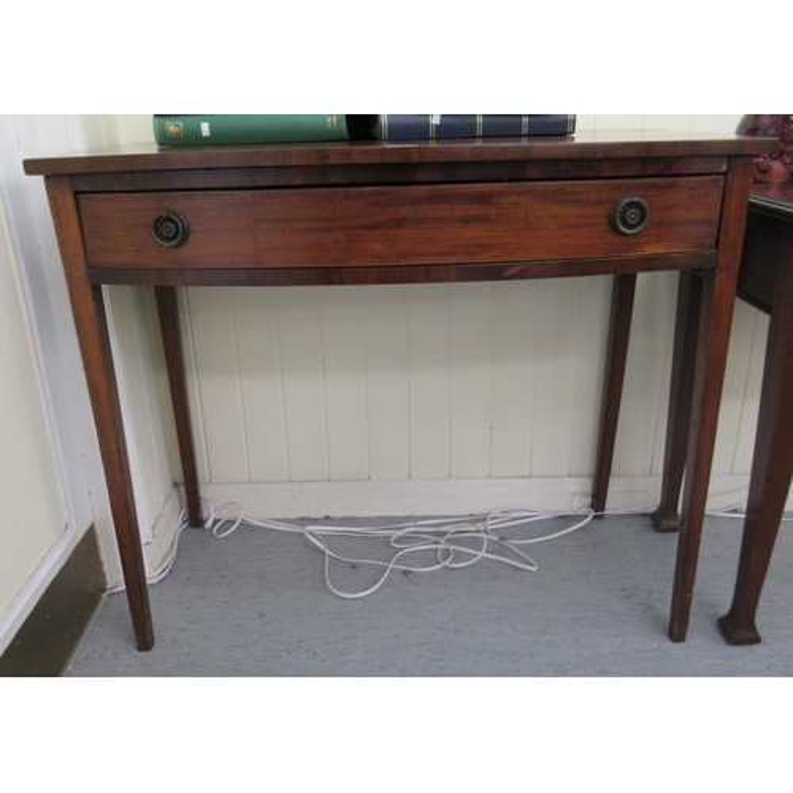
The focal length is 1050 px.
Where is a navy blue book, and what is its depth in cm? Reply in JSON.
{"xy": [470, 126], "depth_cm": 148.2}
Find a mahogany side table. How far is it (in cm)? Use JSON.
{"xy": [400, 246], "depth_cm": 137.7}
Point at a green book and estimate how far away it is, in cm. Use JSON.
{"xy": [246, 129], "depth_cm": 149.1}
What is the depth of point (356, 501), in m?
2.046
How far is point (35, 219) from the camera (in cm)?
160.1
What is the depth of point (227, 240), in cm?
138.9
